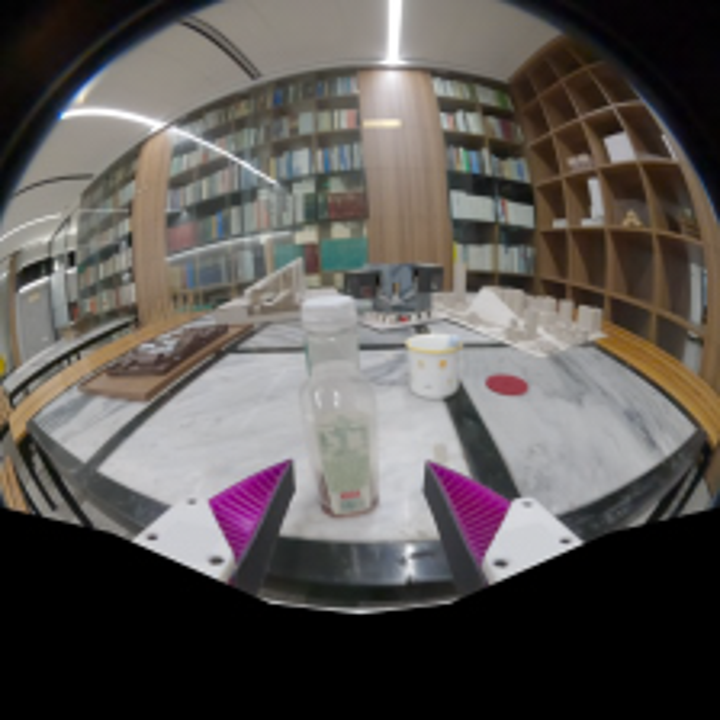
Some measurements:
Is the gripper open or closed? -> It is open.
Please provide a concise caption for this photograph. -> A gripper faces a marble-patterned table holding various objects in a room lined with bookshelves.
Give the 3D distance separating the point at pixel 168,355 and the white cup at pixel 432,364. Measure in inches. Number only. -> 25.7
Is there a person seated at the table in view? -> No, there is not.
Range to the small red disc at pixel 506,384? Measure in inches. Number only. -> 19.4
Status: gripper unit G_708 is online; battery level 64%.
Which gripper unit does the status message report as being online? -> The status message reports that gripper unit G_708 is online.
